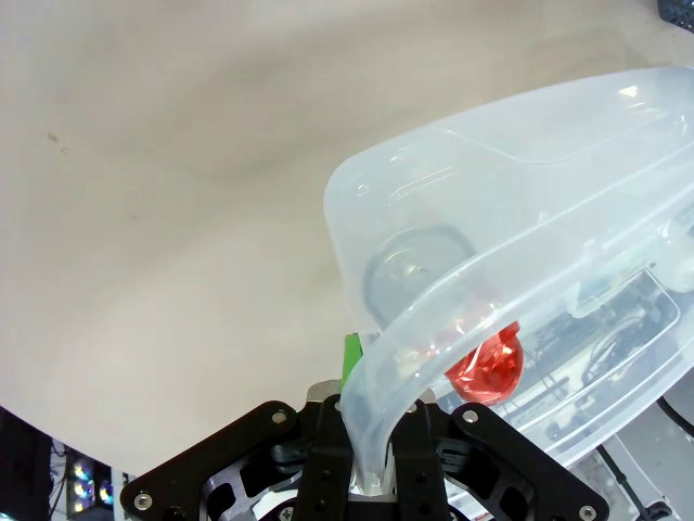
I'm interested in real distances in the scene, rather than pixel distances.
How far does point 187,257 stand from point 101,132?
0.12 m

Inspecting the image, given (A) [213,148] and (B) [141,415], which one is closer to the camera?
(A) [213,148]

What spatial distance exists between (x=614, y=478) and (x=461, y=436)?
162.7cm

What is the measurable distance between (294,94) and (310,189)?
78 mm

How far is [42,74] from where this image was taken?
0.591 feet

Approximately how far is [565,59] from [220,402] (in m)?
0.53

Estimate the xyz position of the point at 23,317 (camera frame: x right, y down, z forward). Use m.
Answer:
(-0.303, 0.048, 0.276)

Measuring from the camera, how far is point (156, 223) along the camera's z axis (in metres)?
0.28

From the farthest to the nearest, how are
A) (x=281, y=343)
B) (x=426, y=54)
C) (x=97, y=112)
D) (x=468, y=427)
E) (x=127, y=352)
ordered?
(x=281, y=343) → (x=127, y=352) → (x=426, y=54) → (x=97, y=112) → (x=468, y=427)

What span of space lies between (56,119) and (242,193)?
0.15 m

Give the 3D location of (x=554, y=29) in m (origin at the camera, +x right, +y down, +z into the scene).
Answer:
(0.189, -0.216, 0.277)

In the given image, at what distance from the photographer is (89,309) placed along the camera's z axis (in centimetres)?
30.0

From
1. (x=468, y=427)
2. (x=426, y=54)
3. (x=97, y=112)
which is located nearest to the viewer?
(x=468, y=427)

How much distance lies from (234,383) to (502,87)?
0.41 m

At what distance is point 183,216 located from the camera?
284 millimetres

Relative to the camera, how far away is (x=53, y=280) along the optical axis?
271mm

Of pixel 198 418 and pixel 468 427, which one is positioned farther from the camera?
pixel 198 418

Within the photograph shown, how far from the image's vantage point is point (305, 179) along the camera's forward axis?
301 mm

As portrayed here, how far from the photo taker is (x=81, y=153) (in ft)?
0.74

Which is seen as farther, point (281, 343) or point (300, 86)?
point (281, 343)

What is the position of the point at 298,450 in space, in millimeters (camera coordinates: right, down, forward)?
(-14, 52, 102)

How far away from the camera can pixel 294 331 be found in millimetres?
401

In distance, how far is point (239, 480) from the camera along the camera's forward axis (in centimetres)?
9.2
